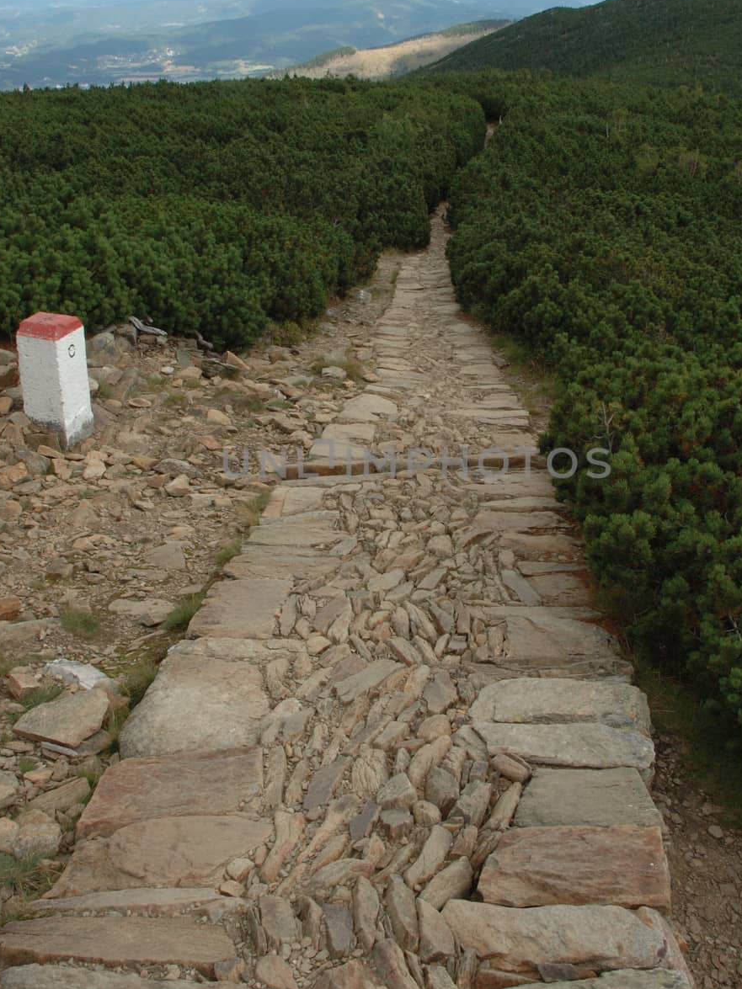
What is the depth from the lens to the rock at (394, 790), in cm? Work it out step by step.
Edges: (376, 797), (417, 796)
True size across the line of sight ~ 15.8 cm
Apparent size = sqrt((417 - 376)**2 + (797 - 796)**2) = 41 px
Focal length ~ 890 px
Distance from the camera = focal length * true size / apparent size = 890 * 15.8 / 41 = 343.0 cm
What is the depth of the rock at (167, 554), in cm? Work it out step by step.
Edges: (144, 556), (185, 556)
True size across the line of sight ~ 25.2 cm
Apparent size = 185 - 144 = 41 px
Distance from the camera = focal length * true size / apparent size = 890 * 25.2 / 41 = 547.0 cm
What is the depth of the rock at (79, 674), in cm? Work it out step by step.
Edges: (44, 668), (113, 682)
True size across the line of sight ~ 34.3 cm
Apparent size = sqrt((113 - 44)**2 + (682 - 668)**2) = 70 px
Distance from the camera = focal length * true size / apparent size = 890 * 34.3 / 70 = 436.1 cm
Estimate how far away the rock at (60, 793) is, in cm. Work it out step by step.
Edges: (28, 809), (88, 780)
True size across the line of sight ~ 27.2 cm
Apparent size = sqrt((88 - 28)**2 + (809 - 780)**2) = 67 px
Distance from the camera = focal length * true size / apparent size = 890 * 27.2 / 67 = 361.3 cm
